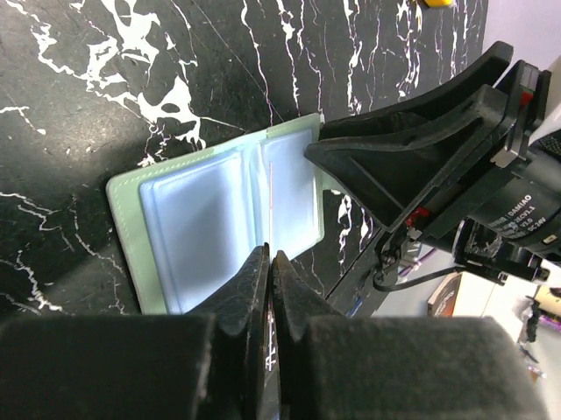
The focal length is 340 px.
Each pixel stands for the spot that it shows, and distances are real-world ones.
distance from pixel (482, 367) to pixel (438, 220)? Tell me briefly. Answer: My estimate is 0.18 meters.
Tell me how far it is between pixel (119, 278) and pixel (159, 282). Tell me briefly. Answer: Around 0.02 meters, point to point.
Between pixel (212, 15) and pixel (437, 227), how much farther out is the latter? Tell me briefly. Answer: Estimated 0.03 meters.
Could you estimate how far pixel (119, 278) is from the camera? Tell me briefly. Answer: Its depth is about 0.17 meters.
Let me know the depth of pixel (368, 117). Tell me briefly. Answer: 0.23 meters or so.
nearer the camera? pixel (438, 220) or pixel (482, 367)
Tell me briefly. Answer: That's pixel (482, 367).
